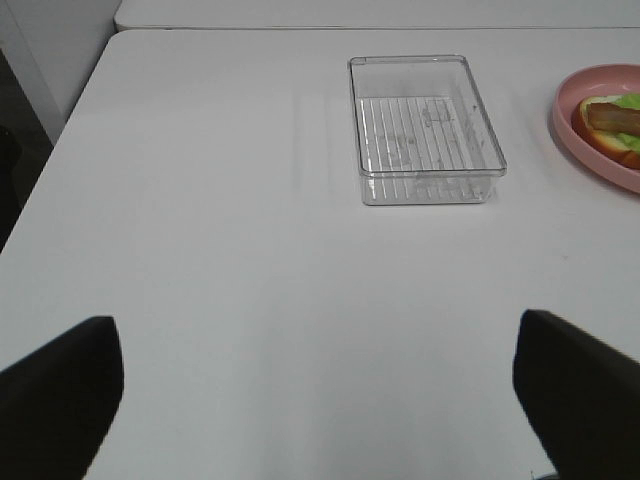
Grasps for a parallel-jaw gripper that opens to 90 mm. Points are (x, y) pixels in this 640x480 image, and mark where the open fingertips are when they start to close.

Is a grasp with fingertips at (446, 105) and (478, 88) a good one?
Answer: Yes

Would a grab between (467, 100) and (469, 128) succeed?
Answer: No

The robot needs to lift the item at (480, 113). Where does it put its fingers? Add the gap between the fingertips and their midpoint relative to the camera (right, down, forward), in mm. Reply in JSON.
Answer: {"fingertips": [[453, 137], [502, 137]], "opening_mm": 51, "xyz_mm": [166, -84, 515]}

